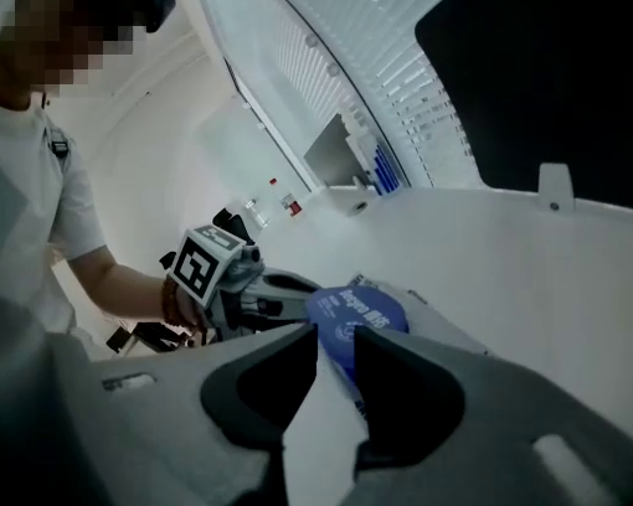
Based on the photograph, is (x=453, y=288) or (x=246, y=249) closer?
(x=453, y=288)

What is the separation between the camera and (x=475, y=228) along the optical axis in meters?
0.19

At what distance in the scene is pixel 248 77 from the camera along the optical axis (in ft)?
2.96

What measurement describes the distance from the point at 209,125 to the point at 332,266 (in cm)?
263.2

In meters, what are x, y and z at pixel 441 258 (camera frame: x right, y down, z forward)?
(0.154, 0.010, 0.205)

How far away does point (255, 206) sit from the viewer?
7.882 feet

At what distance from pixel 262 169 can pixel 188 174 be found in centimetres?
106.7

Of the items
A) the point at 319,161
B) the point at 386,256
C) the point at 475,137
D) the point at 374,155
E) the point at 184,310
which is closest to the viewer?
the point at 475,137

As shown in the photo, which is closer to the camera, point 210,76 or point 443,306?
point 443,306

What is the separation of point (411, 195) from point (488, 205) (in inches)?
7.51

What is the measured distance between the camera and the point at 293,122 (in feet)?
2.82

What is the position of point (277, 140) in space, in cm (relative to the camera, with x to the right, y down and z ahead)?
(-48.4, -130.1, 196.1)

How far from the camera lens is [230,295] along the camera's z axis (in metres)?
0.20

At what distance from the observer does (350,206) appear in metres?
0.57

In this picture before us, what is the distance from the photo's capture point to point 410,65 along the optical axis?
0.18 m

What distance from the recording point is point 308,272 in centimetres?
41.3

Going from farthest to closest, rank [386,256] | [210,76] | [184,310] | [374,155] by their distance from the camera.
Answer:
[210,76]
[374,155]
[386,256]
[184,310]

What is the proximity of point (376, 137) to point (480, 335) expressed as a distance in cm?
42.3

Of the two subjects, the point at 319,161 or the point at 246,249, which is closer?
the point at 246,249

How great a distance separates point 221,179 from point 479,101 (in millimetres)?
2660

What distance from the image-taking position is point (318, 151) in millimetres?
774

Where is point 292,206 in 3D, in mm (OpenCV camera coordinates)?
(-111, -207, 825)

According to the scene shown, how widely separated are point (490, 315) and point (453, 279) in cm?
5.9
